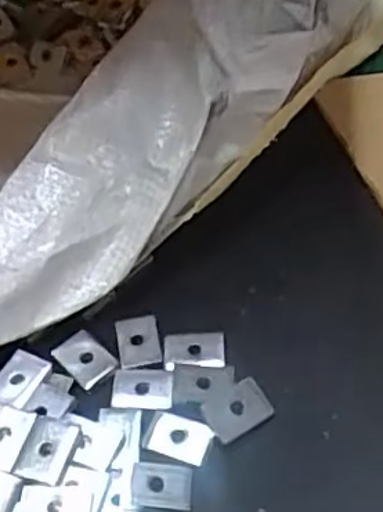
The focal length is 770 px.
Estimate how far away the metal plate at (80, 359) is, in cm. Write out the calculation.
Opposite edges: (67, 339), (103, 378)
True size ~ 2.5 cm
Apparent size = sqrt((103 - 67)**2 + (378 - 339)**2) = 53 px
Depth = focal length * true size / apparent size = 770 * 2.5 / 53 = 36.3 cm
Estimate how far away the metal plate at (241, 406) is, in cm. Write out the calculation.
Opposite edges: (209, 427), (264, 392)
True size ~ 2.8 cm
Apparent size = sqrt((264 - 209)**2 + (427 - 392)**2) = 65 px
Depth = focal length * true size / apparent size = 770 * 2.8 / 65 = 33.2 cm
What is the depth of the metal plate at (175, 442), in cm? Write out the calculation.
Opposite edges: (149, 427), (208, 448)
True size ~ 2.7 cm
Apparent size = sqrt((208 - 149)**2 + (448 - 427)**2) = 63 px
Depth = focal length * true size / apparent size = 770 * 2.7 / 63 = 33.0 cm
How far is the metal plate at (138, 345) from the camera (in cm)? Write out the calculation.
Opposite edges: (133, 317), (142, 366)
True size ~ 2.3 cm
Apparent size = sqrt((142 - 133)**2 + (366 - 317)**2) = 50 px
Depth = focal length * true size / apparent size = 770 * 2.3 / 50 = 35.4 cm
